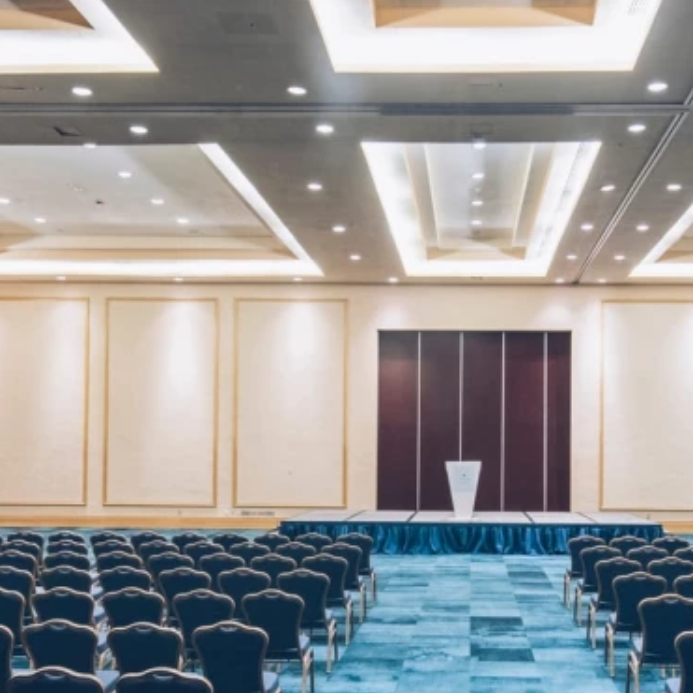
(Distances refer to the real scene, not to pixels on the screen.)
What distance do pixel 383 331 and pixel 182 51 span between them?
1011 centimetres

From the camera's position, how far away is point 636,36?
24.2ft

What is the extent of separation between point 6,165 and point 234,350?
5833mm

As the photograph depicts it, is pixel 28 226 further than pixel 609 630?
Yes

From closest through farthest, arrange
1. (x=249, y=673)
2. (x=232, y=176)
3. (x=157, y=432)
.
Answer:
(x=249, y=673) → (x=232, y=176) → (x=157, y=432)

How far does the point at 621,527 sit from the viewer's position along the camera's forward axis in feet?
41.9

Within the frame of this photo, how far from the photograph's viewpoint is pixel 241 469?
17.0m

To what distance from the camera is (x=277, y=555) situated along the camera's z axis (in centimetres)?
764

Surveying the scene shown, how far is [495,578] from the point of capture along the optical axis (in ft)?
35.8

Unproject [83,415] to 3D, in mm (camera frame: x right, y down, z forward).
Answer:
(-5144, 1429, 17530)

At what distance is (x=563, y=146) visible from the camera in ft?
35.1

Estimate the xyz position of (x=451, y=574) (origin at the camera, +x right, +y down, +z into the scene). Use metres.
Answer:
(1.41, 3.09, 11.24)

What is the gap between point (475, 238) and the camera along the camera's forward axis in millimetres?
16077

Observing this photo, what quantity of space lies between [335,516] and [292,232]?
4.77 m

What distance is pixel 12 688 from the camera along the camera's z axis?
377 centimetres

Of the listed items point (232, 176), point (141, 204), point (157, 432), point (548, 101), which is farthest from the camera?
point (157, 432)

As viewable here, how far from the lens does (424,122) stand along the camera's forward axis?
893 centimetres

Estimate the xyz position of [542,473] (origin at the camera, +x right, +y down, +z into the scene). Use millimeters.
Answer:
(3928, 2539, 16652)

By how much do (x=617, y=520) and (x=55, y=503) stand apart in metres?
10.9

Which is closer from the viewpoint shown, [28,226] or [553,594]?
[553,594]

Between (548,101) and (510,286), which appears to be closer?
(548,101)

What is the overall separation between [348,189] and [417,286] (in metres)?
6.12

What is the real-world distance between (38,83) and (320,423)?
9769 millimetres
